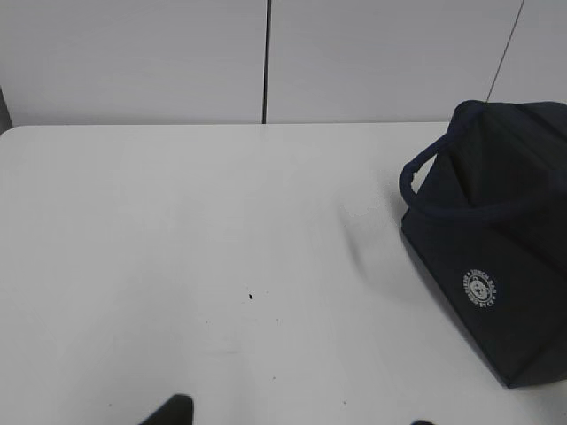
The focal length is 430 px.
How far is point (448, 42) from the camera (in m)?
0.65
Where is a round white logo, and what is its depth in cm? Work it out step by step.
Position in the image: (478, 289)
Edges: (467, 272), (493, 304)
Apparent size = √((493 − 467)² + (304 − 272)²) = 41 px
Physical size ≈ 3.4 cm
Depth = focal length × physical size / apparent size = 430 × 3.4 / 41 = 35.7 cm
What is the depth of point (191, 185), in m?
0.54
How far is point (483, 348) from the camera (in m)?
0.38
